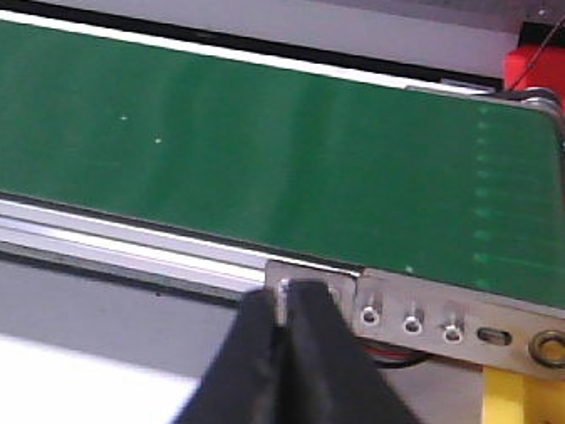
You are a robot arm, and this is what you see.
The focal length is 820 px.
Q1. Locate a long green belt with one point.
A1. (166, 136)

